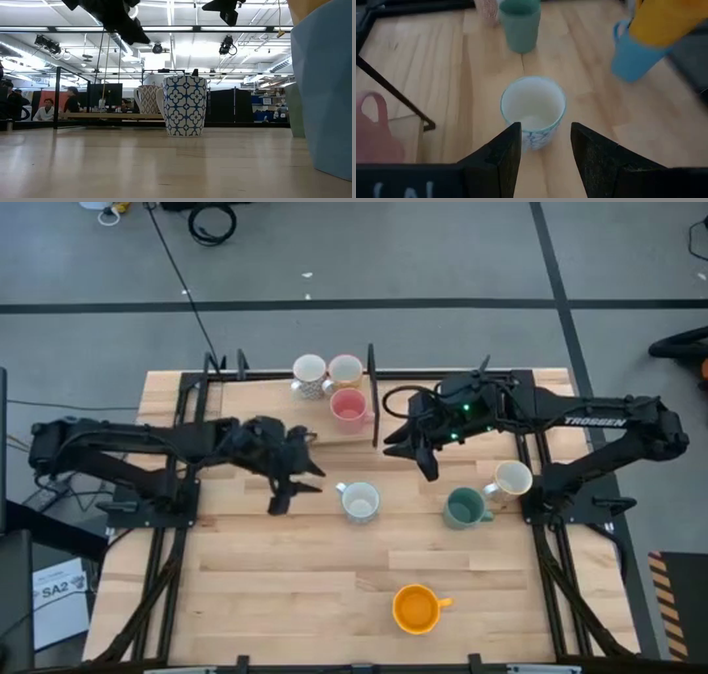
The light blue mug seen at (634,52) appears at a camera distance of 0.319 m.
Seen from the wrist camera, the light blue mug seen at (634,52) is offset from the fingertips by 0.171 m to the right.
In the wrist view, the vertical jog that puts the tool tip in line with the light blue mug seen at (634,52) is 0.029 m up.
